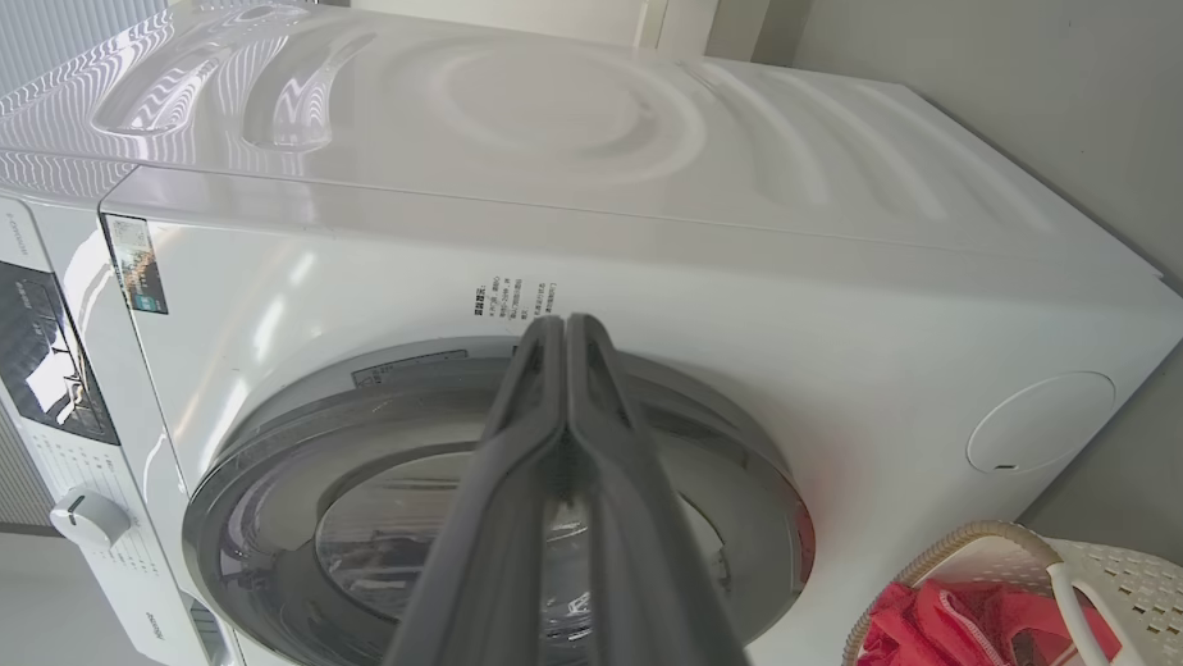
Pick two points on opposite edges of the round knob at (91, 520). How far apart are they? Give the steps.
Real size ≈ 5.1 cm
Edges: (59, 500), (117, 537)
Size in pixels = sqrt((117 - 59)^2 + (537 - 500)^2) = 69 px
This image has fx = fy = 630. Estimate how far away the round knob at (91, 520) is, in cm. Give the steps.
Distance from the camera = focal length * real size / size in pixels = 630 * 5.1 / 69 = 46.6 cm
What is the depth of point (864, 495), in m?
0.483
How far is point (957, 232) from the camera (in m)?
0.449
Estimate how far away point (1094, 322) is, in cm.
40.2
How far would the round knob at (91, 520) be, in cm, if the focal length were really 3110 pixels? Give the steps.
Distance from the camera = focal length * real size / size in pixels = 3110 * 5.1 / 69 = 229.9 cm
